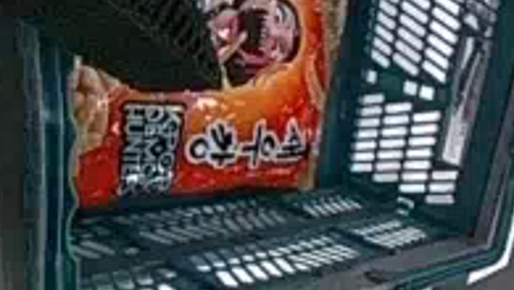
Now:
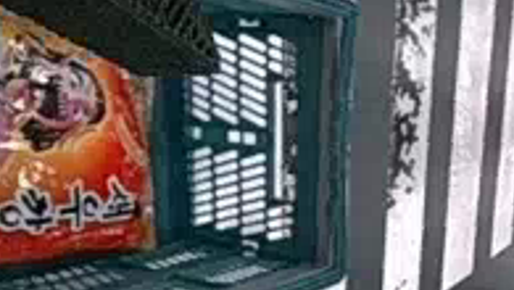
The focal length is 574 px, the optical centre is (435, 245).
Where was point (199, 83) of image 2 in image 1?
[384, 25]
